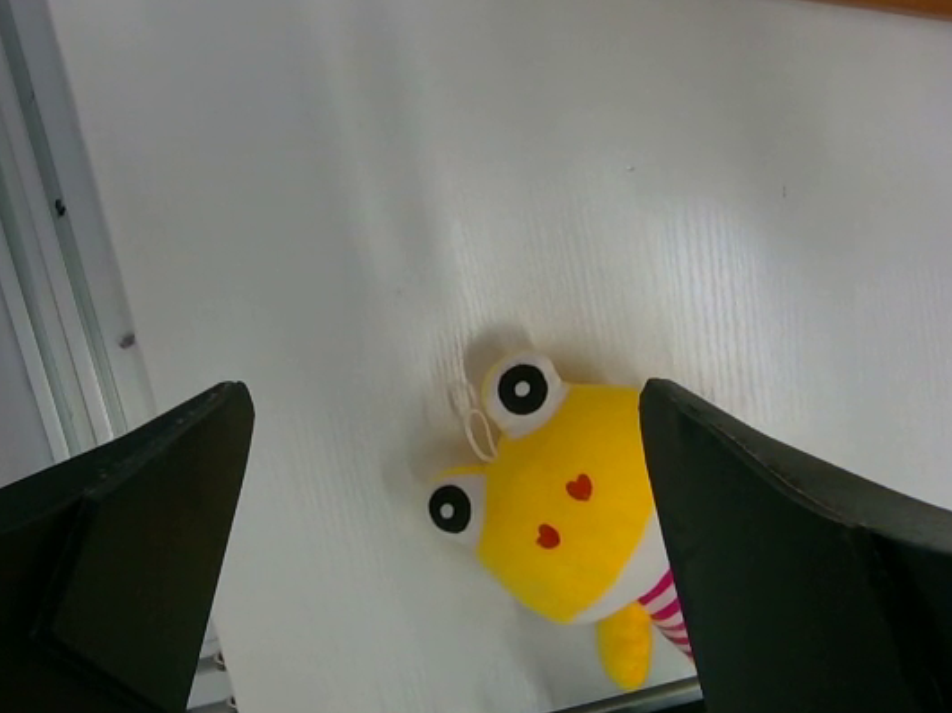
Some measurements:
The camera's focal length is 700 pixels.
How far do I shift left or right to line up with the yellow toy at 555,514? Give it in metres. It's 0.050 m to the right.
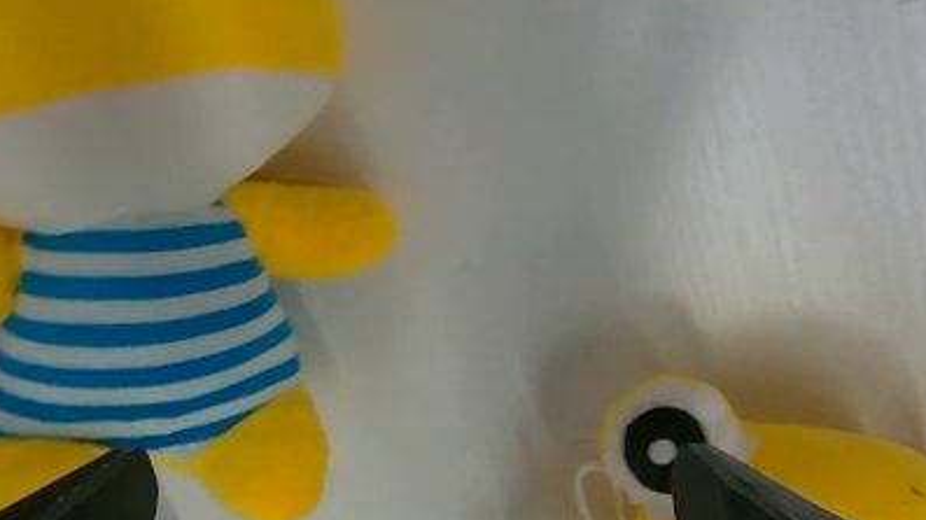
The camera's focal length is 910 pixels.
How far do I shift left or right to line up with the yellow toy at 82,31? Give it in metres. It's 0.068 m to the left.
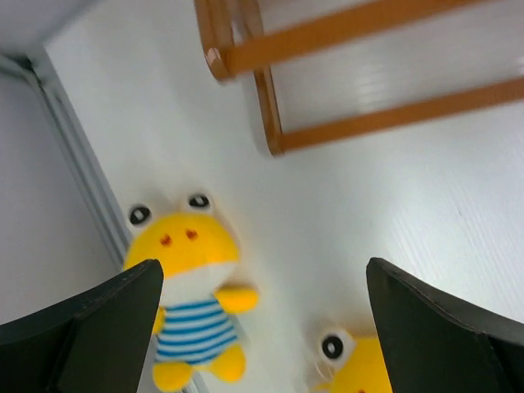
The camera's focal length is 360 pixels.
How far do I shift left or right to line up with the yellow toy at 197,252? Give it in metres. It's 0.065 m to the left.
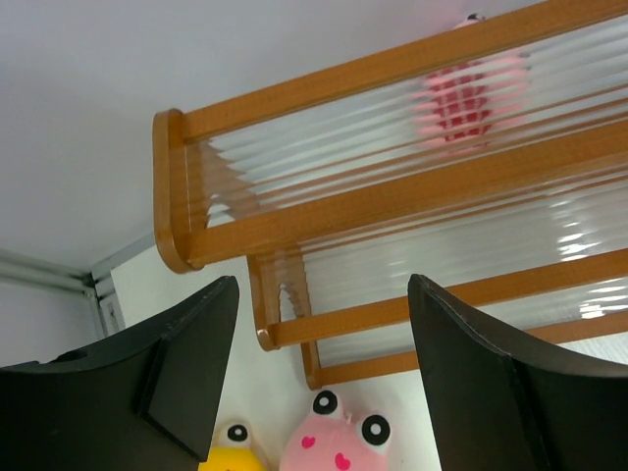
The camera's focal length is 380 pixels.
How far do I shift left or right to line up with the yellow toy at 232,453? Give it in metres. It's 0.094 m to the left.
